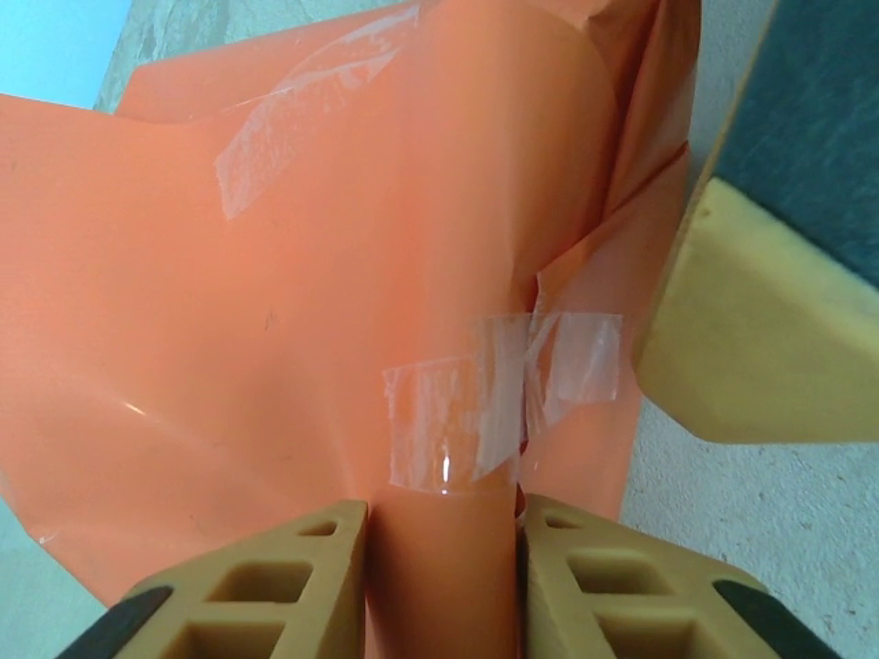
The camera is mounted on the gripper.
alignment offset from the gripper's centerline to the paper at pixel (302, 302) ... left: 27 millimeters / up: 30 millimeters
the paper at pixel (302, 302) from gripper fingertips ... 49 millimeters
